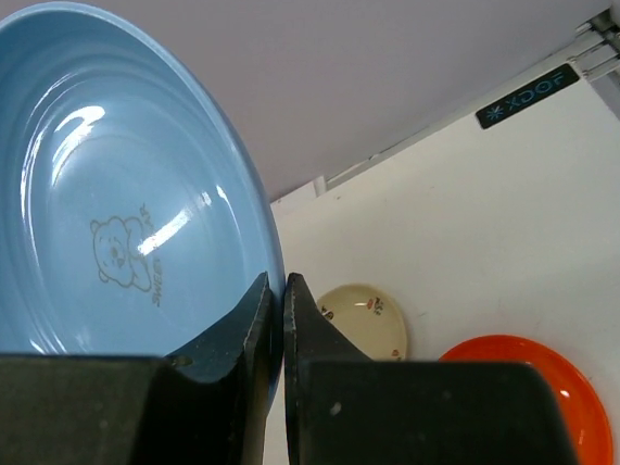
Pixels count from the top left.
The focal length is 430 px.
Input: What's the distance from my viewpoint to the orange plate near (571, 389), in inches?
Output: 13.3 inches
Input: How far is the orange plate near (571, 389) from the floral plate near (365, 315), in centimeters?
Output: 21.5 centimeters
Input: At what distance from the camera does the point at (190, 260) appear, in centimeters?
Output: 17.3 centimeters
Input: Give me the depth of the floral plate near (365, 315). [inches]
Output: 19.5 inches
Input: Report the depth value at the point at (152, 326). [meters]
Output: 0.187 meters
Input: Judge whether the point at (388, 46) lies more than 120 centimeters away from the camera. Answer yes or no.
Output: no
